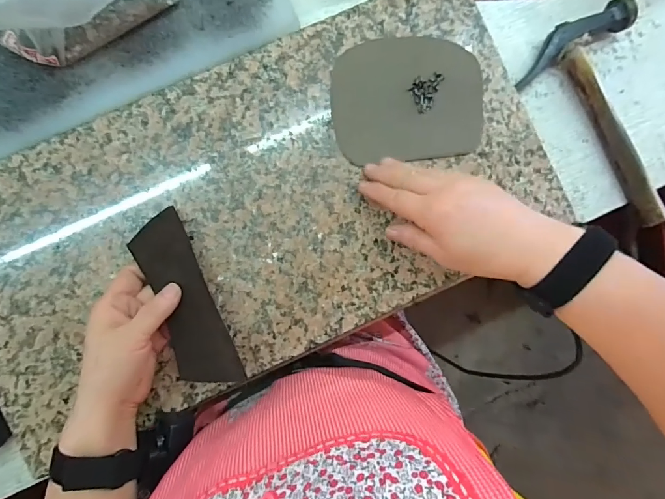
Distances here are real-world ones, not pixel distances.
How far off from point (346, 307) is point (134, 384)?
0.201 m

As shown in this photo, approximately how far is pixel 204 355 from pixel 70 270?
162 mm

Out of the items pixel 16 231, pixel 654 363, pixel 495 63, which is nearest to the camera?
pixel 654 363

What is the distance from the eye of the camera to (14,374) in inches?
12.88

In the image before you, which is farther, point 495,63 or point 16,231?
point 495,63

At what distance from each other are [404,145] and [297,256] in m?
0.156

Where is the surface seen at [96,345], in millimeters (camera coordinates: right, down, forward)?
(-192, 78, 284)

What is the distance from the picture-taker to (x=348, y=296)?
0.375m

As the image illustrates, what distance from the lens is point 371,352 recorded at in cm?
44.2

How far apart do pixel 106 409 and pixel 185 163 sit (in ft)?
0.745

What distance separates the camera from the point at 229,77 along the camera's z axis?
0.364 meters

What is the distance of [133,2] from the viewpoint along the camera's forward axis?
0.325 metres

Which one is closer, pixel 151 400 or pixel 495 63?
pixel 151 400

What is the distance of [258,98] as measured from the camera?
1.206 ft

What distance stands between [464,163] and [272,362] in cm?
27.9

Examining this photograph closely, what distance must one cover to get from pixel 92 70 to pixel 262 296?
0.274m

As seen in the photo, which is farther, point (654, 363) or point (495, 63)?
point (495, 63)

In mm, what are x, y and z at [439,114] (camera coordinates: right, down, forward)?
(106, -136, 388)

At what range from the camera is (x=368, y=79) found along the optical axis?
382mm

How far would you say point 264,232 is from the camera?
0.365 m

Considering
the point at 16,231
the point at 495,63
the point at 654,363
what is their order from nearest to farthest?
the point at 654,363, the point at 16,231, the point at 495,63

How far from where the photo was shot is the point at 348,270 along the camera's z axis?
0.376 metres

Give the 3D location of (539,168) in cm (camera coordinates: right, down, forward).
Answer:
(21.0, -8.3, 40.5)
